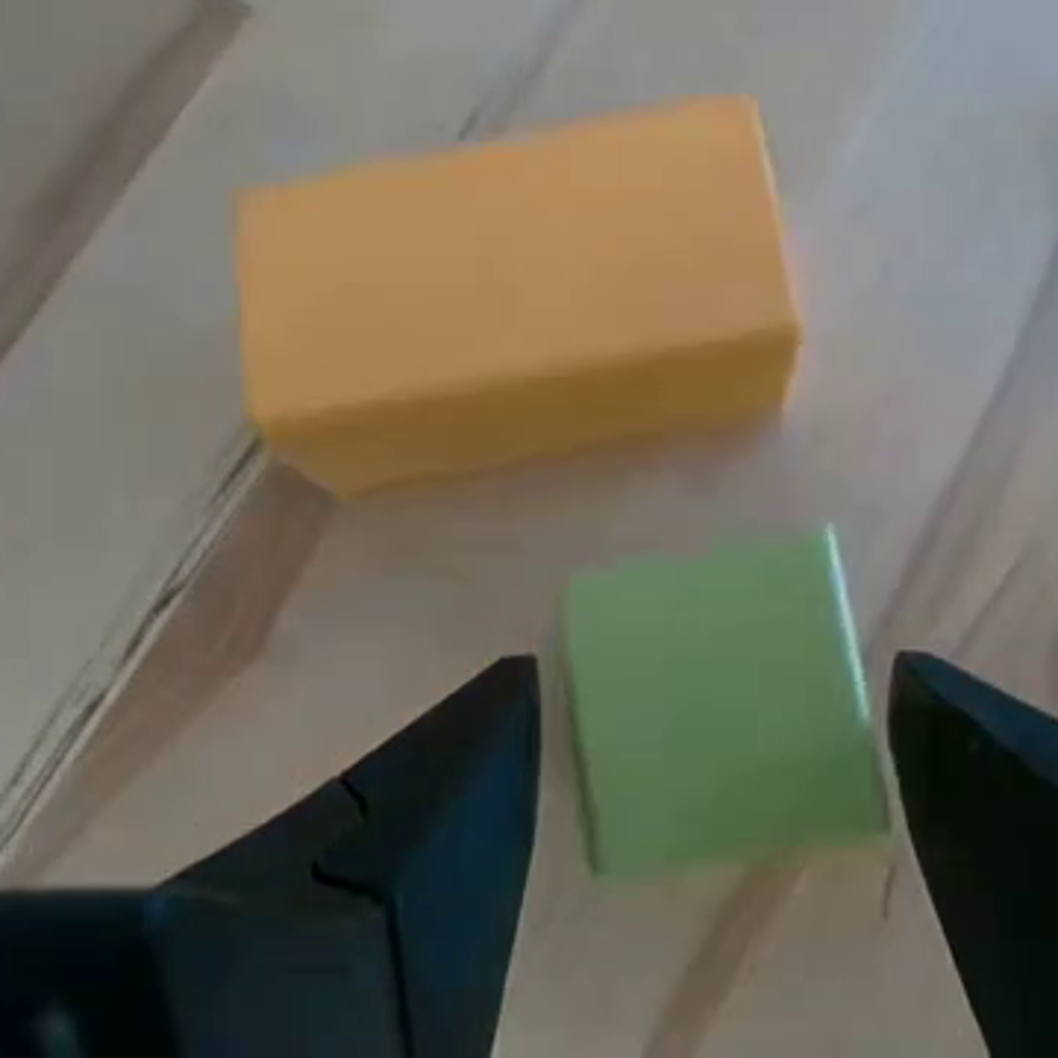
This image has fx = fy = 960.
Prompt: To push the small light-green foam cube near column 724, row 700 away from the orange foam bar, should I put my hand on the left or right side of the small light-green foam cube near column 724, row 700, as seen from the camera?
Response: left

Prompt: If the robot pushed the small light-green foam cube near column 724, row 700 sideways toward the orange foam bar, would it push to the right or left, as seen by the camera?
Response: left

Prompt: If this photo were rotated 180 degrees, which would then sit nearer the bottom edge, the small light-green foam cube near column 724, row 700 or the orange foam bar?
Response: the orange foam bar

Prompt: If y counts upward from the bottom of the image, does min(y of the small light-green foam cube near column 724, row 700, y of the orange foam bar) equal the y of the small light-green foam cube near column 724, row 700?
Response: yes

